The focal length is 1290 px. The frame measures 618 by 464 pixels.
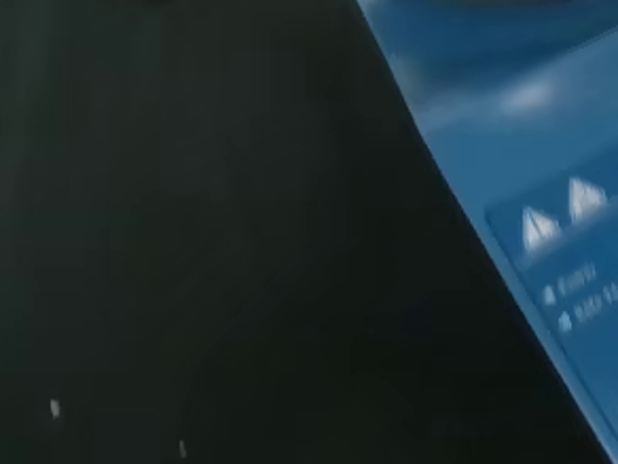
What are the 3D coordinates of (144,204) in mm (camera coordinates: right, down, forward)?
(-53, -9, 431)

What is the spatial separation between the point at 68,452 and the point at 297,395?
3.06 inches

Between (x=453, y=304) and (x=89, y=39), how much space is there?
8.12 inches

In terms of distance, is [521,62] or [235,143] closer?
[521,62]

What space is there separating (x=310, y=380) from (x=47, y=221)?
13.4cm

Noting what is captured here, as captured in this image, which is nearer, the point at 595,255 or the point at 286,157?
the point at 595,255

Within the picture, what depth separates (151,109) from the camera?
0.452 m

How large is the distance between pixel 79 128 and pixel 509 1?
201 millimetres

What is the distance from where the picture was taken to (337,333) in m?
0.364

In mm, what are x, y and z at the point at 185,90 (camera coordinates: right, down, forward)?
(-42, -49, 448)

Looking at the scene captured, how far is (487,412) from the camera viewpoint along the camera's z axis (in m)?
0.328

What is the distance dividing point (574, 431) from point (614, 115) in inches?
3.12

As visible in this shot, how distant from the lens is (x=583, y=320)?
278mm

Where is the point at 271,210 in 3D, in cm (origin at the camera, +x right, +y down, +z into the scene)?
(-1.1, -0.7, 40.0)

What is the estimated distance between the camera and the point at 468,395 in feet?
1.093

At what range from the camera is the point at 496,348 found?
0.335 m

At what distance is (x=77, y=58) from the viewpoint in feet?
1.599

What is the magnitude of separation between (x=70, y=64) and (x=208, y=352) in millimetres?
153

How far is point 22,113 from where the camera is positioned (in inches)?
19.23

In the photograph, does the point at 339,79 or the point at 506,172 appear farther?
the point at 339,79

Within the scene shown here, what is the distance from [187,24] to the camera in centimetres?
46.6
